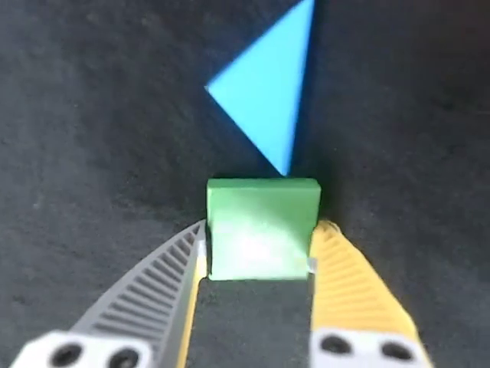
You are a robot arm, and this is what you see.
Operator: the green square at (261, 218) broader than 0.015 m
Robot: yes
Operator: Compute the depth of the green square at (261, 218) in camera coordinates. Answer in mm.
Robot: It's about 118 mm away.
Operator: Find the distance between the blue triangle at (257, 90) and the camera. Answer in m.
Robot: The depth is 0.111 m.
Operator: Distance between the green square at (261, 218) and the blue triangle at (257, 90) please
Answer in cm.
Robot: That's roughly 4.3 cm.
